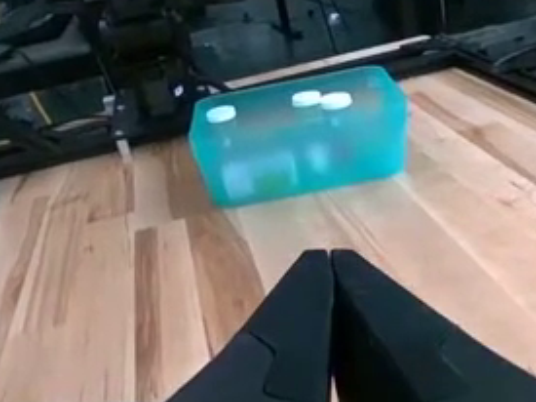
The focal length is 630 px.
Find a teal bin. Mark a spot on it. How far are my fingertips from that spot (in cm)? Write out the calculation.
Where the fingertips would meet: at (337, 273), depth ~ 10.9 cm
Teal bin: at (305, 135), depth ~ 51.0 cm
Forward = object depth - fingertip depth = 51.0 - 10.9 = 40.1 cm
Right of the fingertips ~ 1.3 cm
Down from the fingertips ~ -4.3 cm
Straight-line distance = sqrt(forward**2 + right**2 + down**2) = sqrt(40.1**2 + 1.3**2 + (-4.3)**2) = 40.4 cm
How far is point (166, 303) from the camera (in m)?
0.416
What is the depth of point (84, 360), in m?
0.377
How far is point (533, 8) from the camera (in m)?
3.634
